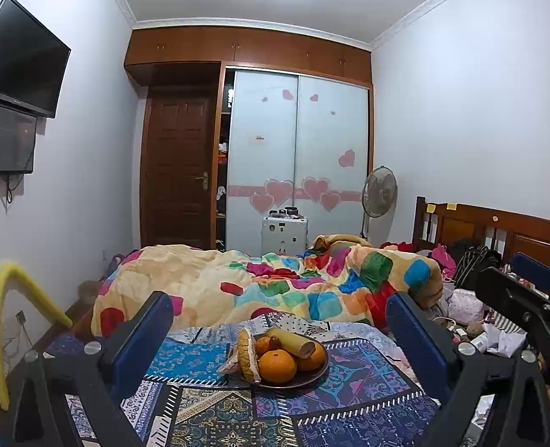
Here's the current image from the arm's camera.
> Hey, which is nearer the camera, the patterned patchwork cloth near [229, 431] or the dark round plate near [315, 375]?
the patterned patchwork cloth
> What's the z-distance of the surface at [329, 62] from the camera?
about 2.21 metres
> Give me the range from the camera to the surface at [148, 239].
about 2.75 metres
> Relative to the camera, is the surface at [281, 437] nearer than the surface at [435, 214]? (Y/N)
Y
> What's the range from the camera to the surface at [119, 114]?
about 2.04 metres
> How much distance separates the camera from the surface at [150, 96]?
about 2.52 metres
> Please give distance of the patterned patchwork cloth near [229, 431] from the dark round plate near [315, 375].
about 0.19 metres
